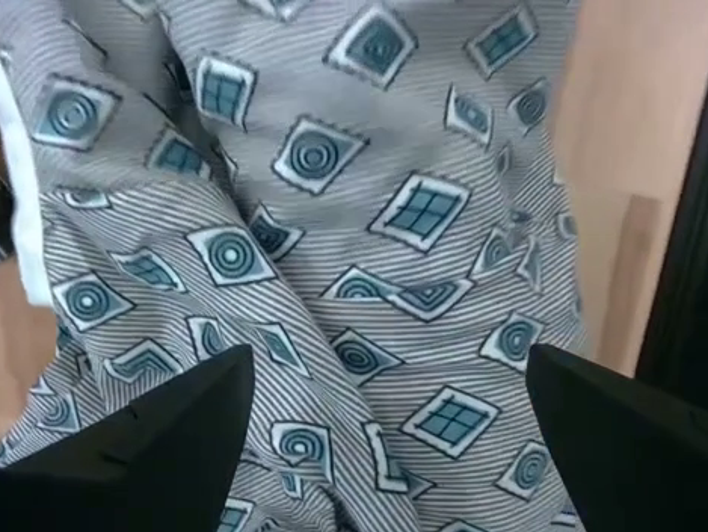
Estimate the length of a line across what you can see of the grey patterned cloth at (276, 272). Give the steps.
Physical size ≈ 16.6 cm
Edges: (47, 272), (574, 272)
Size in pixels = 574 - 47 = 527 px
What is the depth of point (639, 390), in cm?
8.0
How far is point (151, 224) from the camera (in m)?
0.128
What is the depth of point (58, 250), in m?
0.140
